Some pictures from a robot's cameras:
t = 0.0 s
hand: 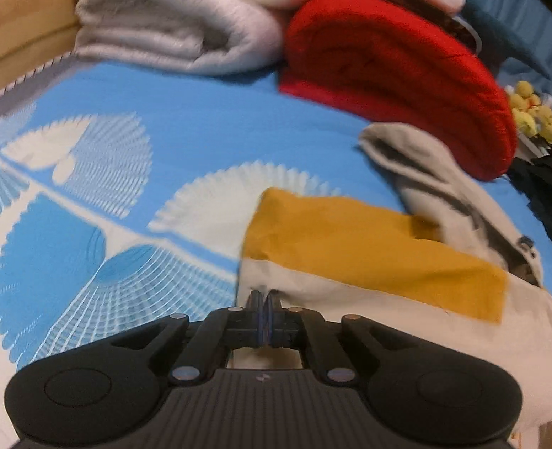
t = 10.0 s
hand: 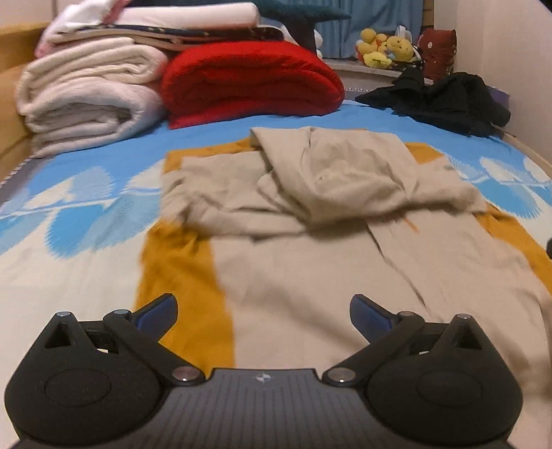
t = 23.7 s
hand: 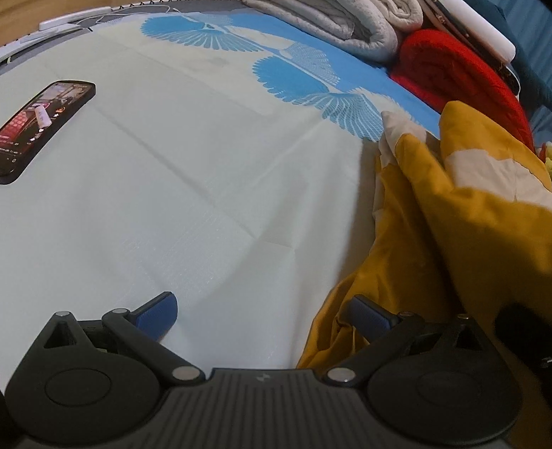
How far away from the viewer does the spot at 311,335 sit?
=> The camera is 15.7 centimetres from the spot at 311,335.
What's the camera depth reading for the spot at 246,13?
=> Looks like 62.6 centimetres.
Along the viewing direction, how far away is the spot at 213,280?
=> Close to 17.0 centimetres.
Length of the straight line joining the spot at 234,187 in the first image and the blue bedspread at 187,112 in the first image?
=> It's about 16.8 centimetres.
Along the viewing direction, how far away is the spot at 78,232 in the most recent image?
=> Somewhere near 15.3 centimetres.
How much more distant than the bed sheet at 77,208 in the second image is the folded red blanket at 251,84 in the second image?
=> Around 29.2 centimetres, I think.
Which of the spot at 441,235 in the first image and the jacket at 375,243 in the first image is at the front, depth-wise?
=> Going with the jacket at 375,243 in the first image.
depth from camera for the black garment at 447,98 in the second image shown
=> Somewhere near 84.1 centimetres.
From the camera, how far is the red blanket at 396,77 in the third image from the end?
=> 38.2 centimetres.
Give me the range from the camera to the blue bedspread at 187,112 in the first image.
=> Approximately 34.4 centimetres.
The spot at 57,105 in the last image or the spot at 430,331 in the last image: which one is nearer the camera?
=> The spot at 430,331 in the last image, I think.
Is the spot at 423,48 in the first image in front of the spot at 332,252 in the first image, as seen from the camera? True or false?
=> false
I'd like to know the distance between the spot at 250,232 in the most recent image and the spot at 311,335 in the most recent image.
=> ~8.8 centimetres
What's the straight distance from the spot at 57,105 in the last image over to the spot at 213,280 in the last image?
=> About 26.4 centimetres, straight-line.
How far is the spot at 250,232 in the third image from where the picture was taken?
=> Estimated at 20.0 centimetres.
